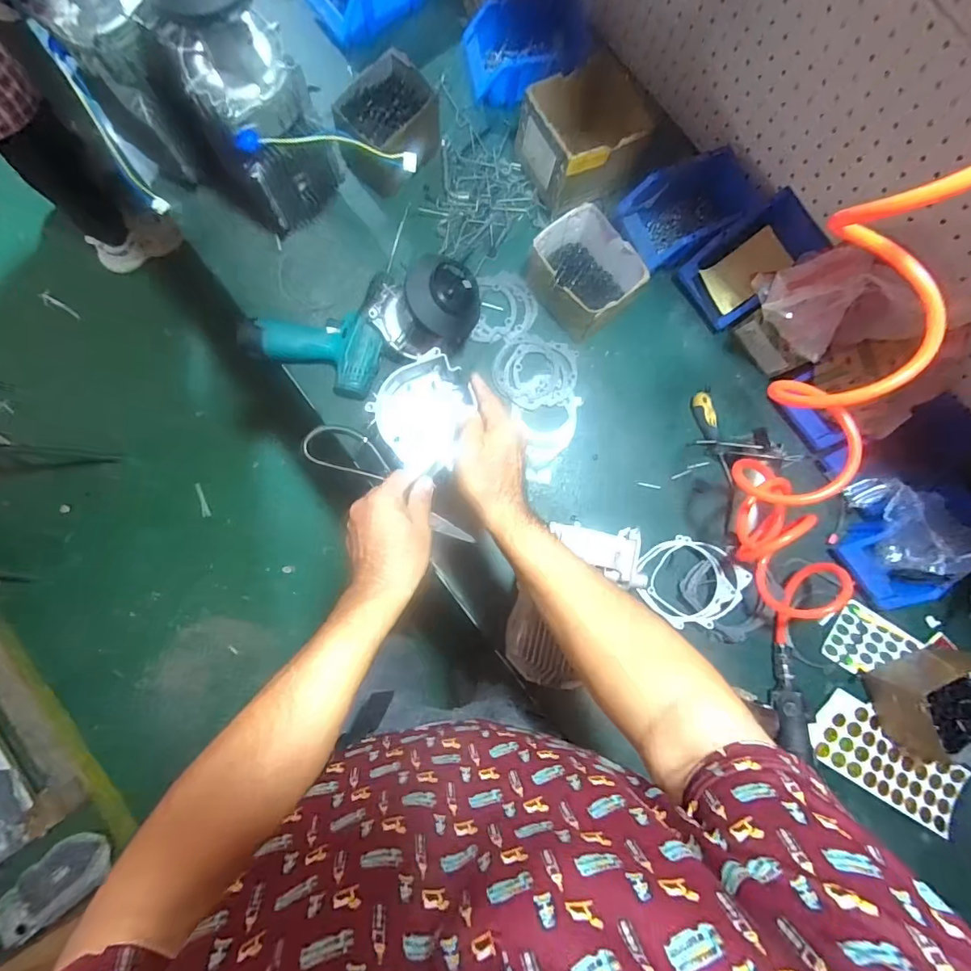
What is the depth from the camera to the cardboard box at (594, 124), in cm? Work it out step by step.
Edges: (522, 167), (651, 100)
True span across the view ~ 21.7 cm
Span in pixels = sqrt((651 - 522)**2 + (167 - 100)**2) = 145 px
Focal length ~ 470 px
Distance from the camera = focal length * true span / span in pixels = 470 * 21.7 / 145 = 70.3 cm
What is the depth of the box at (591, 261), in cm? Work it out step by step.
Edges: (546, 226), (618, 312)
True span across the view ~ 16.6 cm
Span in pixels = sqrt((618 - 546)**2 + (312 - 226)**2) = 112 px
Distance from the camera = focal length * true span / span in pixels = 470 * 16.6 / 112 = 69.7 cm
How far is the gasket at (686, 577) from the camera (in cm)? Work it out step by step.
Edges: (649, 548), (728, 616)
True span across the view ~ 15.2 cm
Span in pixels = sqrt((728 - 649)**2 + (616 - 548)**2) = 104 px
Distance from the camera = focal length * true span / span in pixels = 470 * 15.2 / 104 = 68.7 cm
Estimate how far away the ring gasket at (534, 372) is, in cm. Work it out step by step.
Edges: (491, 372), (577, 372)
True span across the view ~ 13.4 cm
Span in pixels = 577 - 491 = 86 px
Distance from the camera = focal length * true span / span in pixels = 470 * 13.4 / 86 = 73.2 cm
